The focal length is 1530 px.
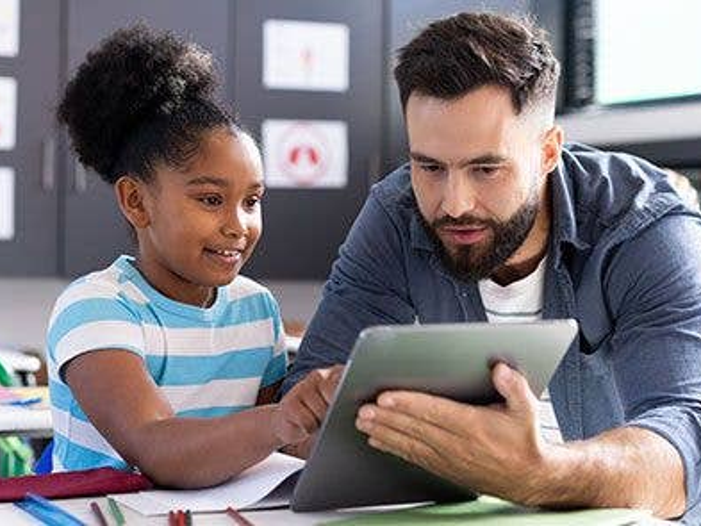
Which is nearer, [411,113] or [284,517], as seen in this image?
[284,517]

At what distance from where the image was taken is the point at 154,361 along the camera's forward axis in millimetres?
1798

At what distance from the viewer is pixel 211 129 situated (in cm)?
186

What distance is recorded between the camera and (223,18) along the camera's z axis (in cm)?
591

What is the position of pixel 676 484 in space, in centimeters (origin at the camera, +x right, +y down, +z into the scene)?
(31, 21, 148)

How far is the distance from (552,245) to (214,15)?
412 centimetres

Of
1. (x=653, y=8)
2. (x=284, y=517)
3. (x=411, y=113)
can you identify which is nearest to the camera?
(x=284, y=517)

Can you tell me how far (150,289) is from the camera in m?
1.83

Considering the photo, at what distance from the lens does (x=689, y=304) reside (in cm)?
173

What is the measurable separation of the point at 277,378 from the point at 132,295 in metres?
0.25

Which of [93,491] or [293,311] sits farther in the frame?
[293,311]

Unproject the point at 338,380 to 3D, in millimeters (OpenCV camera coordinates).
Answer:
(-11, 100, 1305)

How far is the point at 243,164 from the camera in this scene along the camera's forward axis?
1865mm

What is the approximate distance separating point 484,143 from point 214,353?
42 centimetres

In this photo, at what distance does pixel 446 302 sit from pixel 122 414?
59cm

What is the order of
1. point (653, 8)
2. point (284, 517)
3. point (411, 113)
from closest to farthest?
point (284, 517), point (411, 113), point (653, 8)

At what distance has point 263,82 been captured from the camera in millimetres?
5954

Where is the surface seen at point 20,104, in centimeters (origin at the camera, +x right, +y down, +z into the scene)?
(-121, -58, 559)

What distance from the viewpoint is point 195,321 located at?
1.85 m

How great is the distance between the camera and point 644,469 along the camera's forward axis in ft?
4.64

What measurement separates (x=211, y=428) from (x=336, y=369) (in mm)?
200

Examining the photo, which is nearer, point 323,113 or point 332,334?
point 332,334

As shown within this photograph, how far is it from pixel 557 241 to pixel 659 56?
3902 mm
